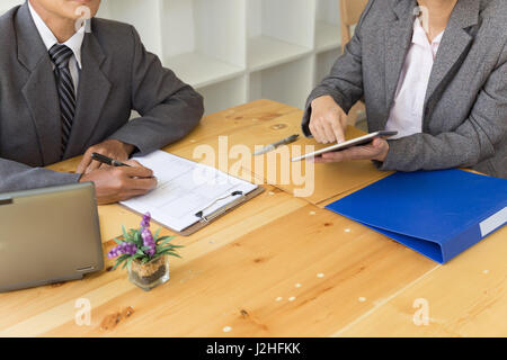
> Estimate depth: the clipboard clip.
1.9m.
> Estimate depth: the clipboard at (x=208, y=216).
1.8m.
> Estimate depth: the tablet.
1.9m.
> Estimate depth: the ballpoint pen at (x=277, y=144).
2.2m.
